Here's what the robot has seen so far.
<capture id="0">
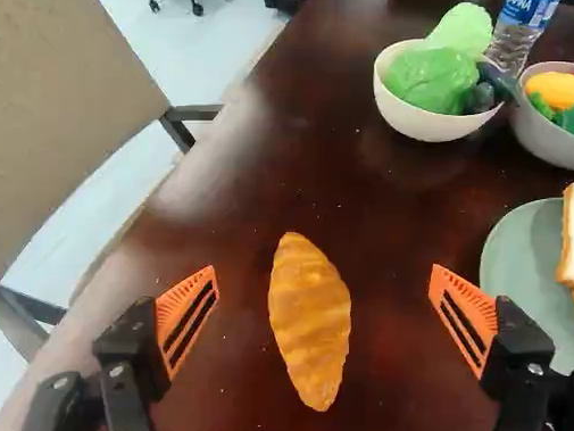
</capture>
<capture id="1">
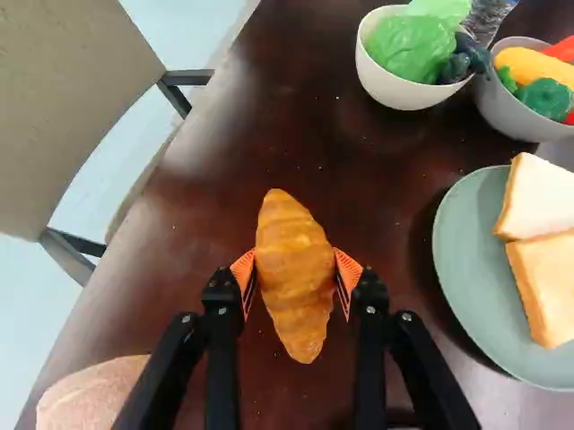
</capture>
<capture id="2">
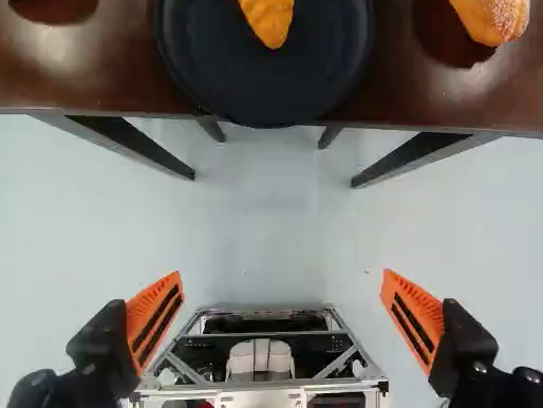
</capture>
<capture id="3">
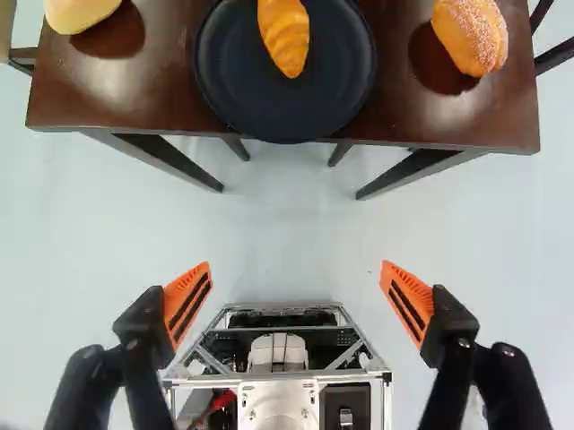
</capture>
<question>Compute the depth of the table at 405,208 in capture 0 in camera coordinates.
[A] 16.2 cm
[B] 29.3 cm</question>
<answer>[B] 29.3 cm</answer>
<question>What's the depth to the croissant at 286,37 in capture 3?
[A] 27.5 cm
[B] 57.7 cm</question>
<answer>[A] 27.5 cm</answer>
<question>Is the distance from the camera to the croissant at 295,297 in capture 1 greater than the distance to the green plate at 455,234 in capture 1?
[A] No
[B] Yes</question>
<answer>[A] No</answer>
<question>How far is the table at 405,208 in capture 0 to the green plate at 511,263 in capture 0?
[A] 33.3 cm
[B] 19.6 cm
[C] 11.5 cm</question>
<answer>[C] 11.5 cm</answer>
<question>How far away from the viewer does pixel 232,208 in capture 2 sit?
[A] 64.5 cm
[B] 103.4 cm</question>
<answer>[B] 103.4 cm</answer>
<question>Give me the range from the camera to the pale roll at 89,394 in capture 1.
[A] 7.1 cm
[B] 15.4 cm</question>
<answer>[B] 15.4 cm</answer>
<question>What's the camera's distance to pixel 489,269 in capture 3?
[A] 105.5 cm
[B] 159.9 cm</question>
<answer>[A] 105.5 cm</answer>
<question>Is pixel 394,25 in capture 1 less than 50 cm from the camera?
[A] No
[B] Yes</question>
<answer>[B] Yes</answer>
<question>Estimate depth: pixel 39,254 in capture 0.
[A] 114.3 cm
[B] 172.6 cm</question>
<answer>[A] 114.3 cm</answer>
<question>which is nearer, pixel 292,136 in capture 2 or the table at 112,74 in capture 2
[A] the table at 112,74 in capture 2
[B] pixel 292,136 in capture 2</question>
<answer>[A] the table at 112,74 in capture 2</answer>
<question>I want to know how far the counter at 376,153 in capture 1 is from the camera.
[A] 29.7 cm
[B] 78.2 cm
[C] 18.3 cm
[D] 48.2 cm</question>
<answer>[A] 29.7 cm</answer>
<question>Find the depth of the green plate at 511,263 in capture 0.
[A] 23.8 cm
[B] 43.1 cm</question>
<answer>[A] 23.8 cm</answer>
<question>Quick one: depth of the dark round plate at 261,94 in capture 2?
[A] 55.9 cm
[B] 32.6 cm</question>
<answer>[B] 32.6 cm</answer>
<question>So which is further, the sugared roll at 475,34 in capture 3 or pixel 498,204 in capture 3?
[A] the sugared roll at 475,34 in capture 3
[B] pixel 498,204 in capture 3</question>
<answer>[B] pixel 498,204 in capture 3</answer>
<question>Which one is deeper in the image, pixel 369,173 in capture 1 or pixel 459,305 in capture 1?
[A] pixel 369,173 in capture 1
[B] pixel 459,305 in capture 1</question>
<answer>[A] pixel 369,173 in capture 1</answer>
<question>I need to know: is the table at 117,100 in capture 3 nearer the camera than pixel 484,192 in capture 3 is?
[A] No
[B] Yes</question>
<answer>[B] Yes</answer>
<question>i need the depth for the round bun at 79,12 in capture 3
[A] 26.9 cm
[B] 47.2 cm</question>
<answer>[A] 26.9 cm</answer>
